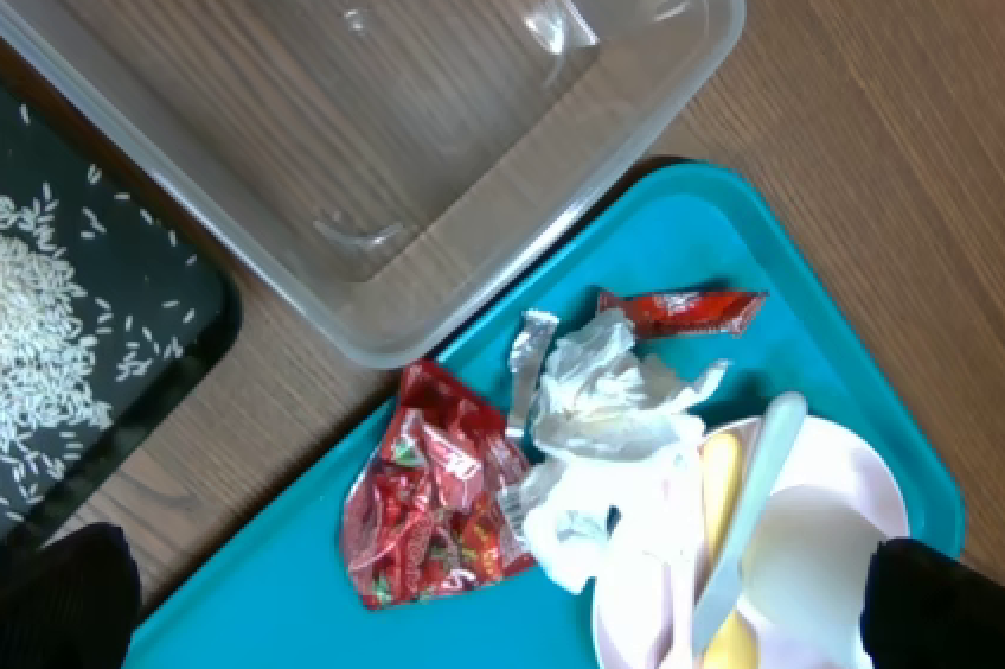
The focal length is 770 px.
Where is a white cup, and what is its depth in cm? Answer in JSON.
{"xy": [809, 553], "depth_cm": 37.2}
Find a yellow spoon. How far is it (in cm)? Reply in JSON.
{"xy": [728, 660], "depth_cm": 41.3}
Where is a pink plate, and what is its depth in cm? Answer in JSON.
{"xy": [835, 461], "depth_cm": 40.4}
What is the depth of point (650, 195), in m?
0.367
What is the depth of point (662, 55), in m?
0.291
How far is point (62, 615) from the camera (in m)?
0.079
